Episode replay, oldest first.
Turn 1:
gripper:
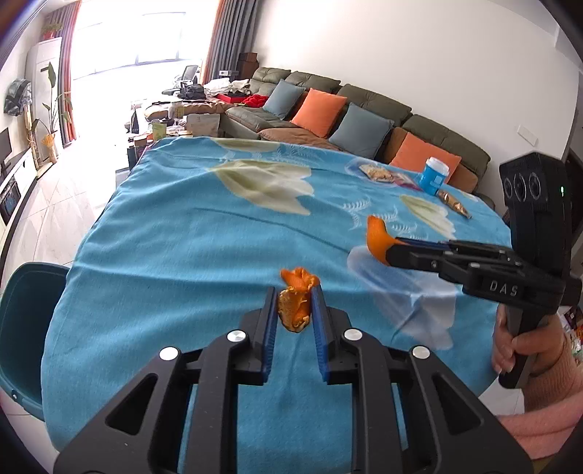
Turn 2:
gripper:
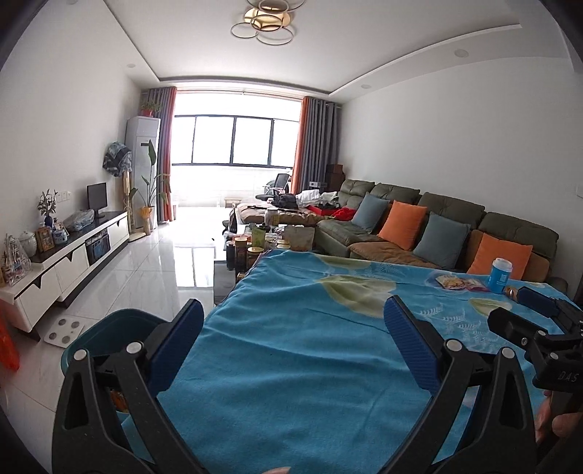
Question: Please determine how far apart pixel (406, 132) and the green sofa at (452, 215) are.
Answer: 1.315 m

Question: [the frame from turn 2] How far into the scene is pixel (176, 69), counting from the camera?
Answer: 2.184 m

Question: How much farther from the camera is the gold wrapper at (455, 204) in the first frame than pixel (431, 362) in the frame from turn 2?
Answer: 0.344 m

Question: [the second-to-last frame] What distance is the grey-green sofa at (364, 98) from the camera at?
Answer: 1.554 m

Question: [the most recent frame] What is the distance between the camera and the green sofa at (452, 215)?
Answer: 1.490 m

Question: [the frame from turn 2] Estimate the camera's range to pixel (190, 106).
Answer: 3.595 m

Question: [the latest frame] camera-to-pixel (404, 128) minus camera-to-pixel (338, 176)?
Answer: -1.320 m

